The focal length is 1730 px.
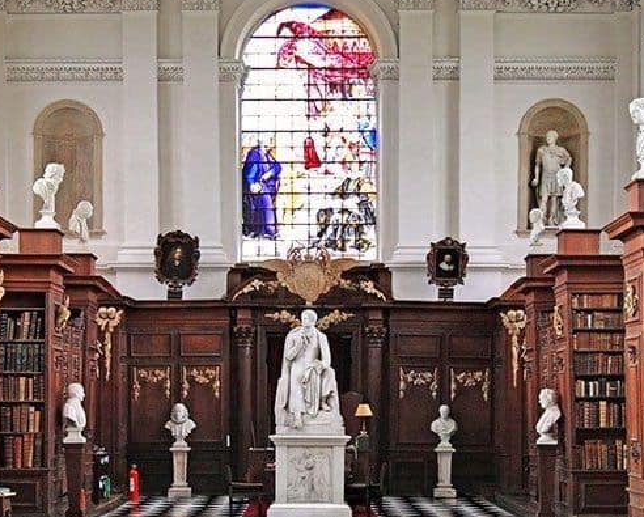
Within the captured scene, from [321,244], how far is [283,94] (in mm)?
2365

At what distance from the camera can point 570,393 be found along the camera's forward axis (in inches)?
683

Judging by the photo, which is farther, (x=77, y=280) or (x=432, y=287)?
(x=432, y=287)

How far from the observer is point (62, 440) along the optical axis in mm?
18212

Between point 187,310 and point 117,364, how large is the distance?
1.45 m

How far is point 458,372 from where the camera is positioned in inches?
947

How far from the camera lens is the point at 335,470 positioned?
18.4 m

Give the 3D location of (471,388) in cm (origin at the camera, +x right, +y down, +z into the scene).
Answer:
(208, 180, 2406)

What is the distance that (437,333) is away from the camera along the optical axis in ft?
79.2

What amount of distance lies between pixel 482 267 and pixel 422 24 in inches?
147

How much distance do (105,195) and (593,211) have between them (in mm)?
7184

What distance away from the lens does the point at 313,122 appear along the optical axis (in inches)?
1044

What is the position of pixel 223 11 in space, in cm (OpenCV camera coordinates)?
(-147, -368, 2574)

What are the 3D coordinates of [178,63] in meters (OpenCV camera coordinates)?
(-2.12, -2.88, 25.61)

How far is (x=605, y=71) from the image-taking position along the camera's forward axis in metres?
25.6

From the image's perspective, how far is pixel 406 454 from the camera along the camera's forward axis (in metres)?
23.8

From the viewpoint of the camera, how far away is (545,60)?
25.6m

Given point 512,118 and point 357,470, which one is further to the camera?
point 512,118

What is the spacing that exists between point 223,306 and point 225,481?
7.87ft

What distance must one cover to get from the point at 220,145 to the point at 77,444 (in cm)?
866
